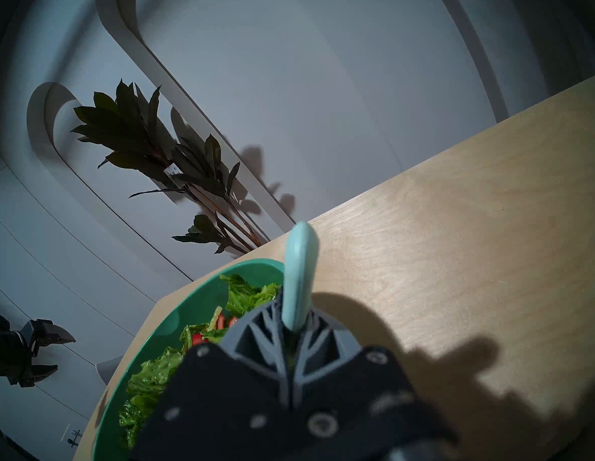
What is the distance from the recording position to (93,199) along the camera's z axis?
1850 millimetres

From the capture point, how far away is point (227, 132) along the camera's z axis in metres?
1.457

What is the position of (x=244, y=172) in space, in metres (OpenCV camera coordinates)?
(-0.324, -0.360, 1.502)

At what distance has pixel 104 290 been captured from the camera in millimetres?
2004

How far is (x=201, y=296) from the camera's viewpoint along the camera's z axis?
0.840 ft

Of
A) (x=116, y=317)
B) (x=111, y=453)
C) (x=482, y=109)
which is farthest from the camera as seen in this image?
(x=116, y=317)

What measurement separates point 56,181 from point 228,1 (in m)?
1.843

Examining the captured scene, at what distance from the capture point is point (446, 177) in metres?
0.257

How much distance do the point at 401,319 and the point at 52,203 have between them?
2737mm

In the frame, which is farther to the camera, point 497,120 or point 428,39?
point 497,120

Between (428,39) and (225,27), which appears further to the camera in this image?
(225,27)

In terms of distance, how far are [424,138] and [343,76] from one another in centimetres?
50.8

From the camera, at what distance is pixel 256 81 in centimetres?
126.5

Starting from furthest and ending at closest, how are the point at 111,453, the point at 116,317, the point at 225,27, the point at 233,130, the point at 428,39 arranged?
the point at 116,317, the point at 233,130, the point at 225,27, the point at 428,39, the point at 111,453

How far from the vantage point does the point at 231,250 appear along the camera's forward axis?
1.767 m

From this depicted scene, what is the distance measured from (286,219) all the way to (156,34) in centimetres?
135.6

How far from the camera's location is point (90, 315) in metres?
1.820

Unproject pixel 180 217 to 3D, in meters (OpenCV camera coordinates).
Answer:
(-0.923, -0.108, 1.874)

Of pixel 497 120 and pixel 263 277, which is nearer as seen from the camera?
pixel 263 277

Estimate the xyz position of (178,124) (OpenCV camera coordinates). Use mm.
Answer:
(-638, -576, 1253)

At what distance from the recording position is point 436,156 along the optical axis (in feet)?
0.969

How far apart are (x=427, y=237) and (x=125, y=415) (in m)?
0.312

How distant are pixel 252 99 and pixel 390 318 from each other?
142.9cm
